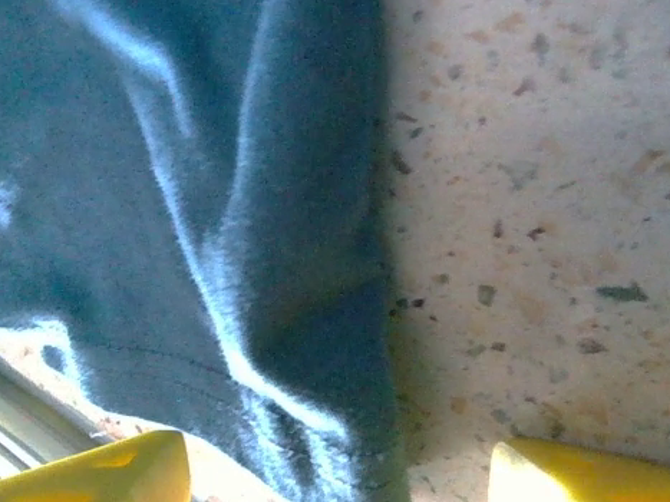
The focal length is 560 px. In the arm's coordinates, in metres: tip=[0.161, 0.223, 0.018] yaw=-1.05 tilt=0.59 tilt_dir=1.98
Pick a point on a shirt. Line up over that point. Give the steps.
Shirt: at (161, 115)
Spot straight below the gripper: (343, 458)
Offset right in the image ≈ -0.038 m
Offset up in the image ≈ 0.053 m
Image right, in the arm's axes = (cos(yaw), sin(yaw)) = (cos(-1.05), sin(-1.05)) = (0.498, -0.867)
Image up, in the arm's axes = (-sin(yaw), cos(yaw)) = (0.867, 0.498)
Move = offset right · image right + offset up · image up = -0.038 · (0.498, -0.867) + 0.053 · (0.867, 0.498) = (0.027, 0.059) m
Target = tip + move = (0.161, 0.223) + (0.027, 0.059) = (0.188, 0.282) m
Length of the move = √(0.027² + 0.059²) = 0.065 m
Already lined up (within 0.02 m)? 0.065 ≥ 0.02, so no
